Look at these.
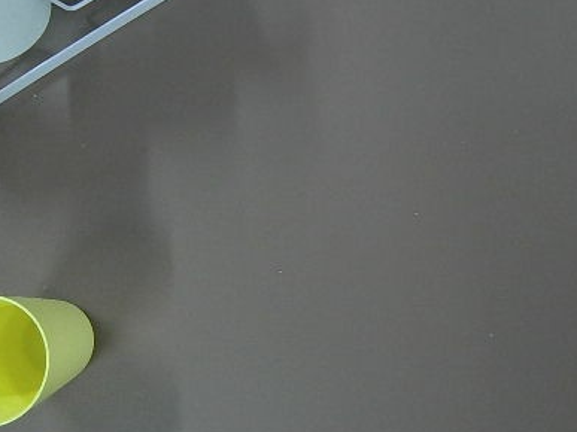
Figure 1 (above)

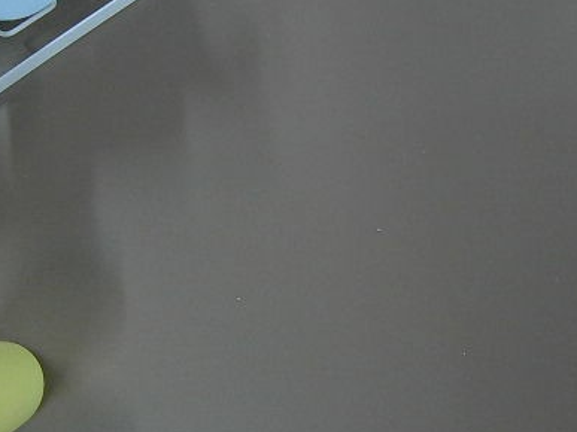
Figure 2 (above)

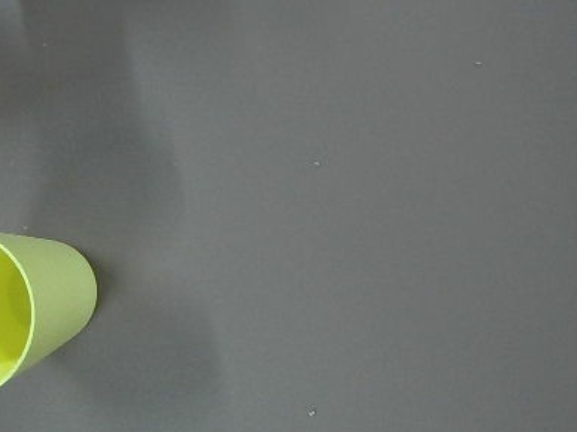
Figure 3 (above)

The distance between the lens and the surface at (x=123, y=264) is 38.5 cm.
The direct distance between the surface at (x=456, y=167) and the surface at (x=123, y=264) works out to 18.6 cm.
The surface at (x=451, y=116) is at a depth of 35.2 cm.
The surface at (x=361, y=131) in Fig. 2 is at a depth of 44.3 cm.
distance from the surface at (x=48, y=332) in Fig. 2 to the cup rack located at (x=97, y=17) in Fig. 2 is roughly 20.9 cm
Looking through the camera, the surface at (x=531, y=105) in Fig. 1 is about 44.8 cm away.
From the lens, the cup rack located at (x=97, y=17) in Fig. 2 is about 46.9 cm away.
